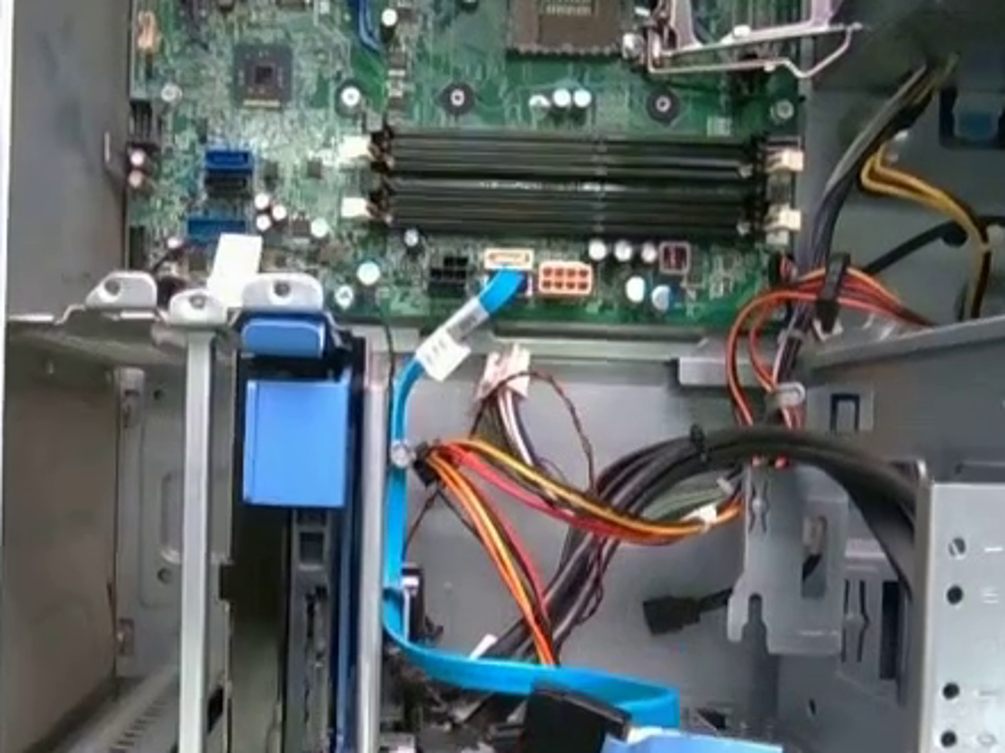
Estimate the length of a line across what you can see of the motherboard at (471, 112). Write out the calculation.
Real span ≈ 24.2 cm
Edge pixels: (133, 112), (799, 112)
Span in the image = 799 - 133 = 666 px
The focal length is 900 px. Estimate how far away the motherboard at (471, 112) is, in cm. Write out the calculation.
Distance = focal length · real span / span in the image = 900 · 24.2 / 666 = 32.7 cm
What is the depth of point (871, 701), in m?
0.27
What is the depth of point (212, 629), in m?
0.20
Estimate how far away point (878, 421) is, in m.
0.27
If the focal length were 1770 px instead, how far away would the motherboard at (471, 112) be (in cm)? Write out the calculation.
Distance = focal length · real span / span in the image = 1770 · 24.2 / 666 = 64.3 cm
